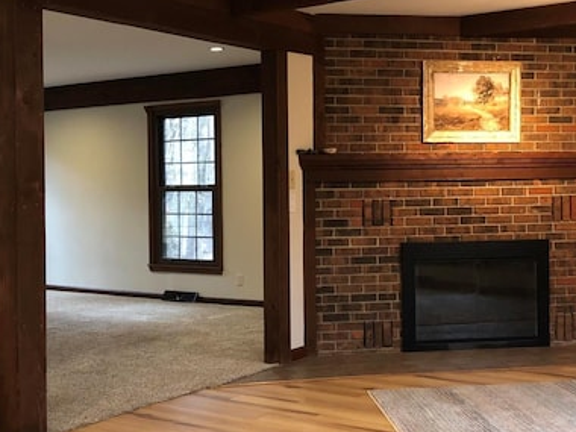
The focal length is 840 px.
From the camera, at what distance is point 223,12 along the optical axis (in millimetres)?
5202

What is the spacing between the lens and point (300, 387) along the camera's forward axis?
5.06 metres

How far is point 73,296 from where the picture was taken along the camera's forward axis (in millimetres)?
9665

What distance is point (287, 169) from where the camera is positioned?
5.77 metres

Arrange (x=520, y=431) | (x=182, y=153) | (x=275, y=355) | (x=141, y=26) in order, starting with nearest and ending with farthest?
(x=520, y=431) → (x=141, y=26) → (x=275, y=355) → (x=182, y=153)

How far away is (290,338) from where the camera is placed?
19.0 ft

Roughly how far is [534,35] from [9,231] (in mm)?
4050

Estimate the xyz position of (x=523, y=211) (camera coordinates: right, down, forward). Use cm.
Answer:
(175, -3, 620)

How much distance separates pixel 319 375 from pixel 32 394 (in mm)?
1959

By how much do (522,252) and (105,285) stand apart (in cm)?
530

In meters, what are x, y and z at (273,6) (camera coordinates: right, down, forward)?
(-0.08, -1.23, 5.04)

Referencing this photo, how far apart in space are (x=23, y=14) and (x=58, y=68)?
475 cm

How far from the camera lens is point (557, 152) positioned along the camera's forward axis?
20.4ft

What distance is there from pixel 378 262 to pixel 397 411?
1.80m

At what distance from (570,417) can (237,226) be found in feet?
16.1

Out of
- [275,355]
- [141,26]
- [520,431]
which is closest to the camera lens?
[520,431]

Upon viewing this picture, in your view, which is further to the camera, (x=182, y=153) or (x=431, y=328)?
(x=182, y=153)

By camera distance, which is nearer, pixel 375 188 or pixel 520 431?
pixel 520 431

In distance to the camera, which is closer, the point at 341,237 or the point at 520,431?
the point at 520,431

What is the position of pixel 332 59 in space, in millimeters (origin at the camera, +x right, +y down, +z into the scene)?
(320, -1109, 6040)

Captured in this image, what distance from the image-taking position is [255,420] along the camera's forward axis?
14.3ft

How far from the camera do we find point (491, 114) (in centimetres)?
618

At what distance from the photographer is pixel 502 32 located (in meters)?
5.94
